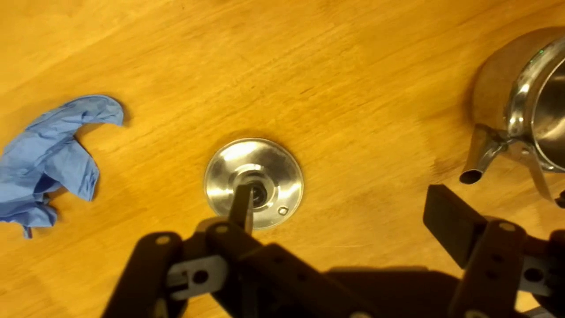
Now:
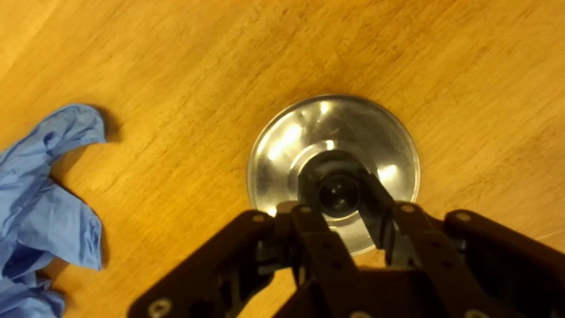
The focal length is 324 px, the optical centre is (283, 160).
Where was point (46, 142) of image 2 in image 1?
[82, 117]
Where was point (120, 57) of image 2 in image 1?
[144, 77]
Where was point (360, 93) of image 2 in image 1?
[282, 144]
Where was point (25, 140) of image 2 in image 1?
[65, 110]
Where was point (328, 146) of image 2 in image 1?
[256, 167]
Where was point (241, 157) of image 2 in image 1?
[203, 158]
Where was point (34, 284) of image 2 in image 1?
[40, 199]
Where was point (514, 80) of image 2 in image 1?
[361, 162]
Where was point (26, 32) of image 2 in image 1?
[85, 41]
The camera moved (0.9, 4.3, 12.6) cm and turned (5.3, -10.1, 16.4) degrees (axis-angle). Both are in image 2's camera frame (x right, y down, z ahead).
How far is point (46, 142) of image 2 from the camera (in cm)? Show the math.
Match in image 1: (82, 117)
Lens distortion: small
Corrected for the turn = (82, 117) rotated by (-5.3, 10.1, -16.4) degrees = (154, 195)
Disparity in x = 154 - 46 = 108 px
Pixels from centre = 154 - 283 = -129 px
Depth = (focal length * move right - pixels from centre * move ahead) / disparity = (324 * 0.9 - (-129) * 12.6) / 108 = (291.6 - (-1625.4)) / 108 = 1917 / 108 = 17.8 cm
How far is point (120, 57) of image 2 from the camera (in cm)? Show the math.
Match in image 1: (144, 77)
Lens distortion: small
Corrected for the turn = (144, 77) rotated by (-5.3, 10.1, -16.4) degrees = (196, 143)
Disparity in y = 143 - 57 = 86 px
Pixels from centre = 143 - 160 = -17 px
Depth = (focal length * move down - pixels from centre * move ahead) / disparity = (324 * 4.3 - (-17) * 12.6) / 86 = (1393.2 - (-214.2)) / 86 = 1607.4 / 86 = 18.7 cm
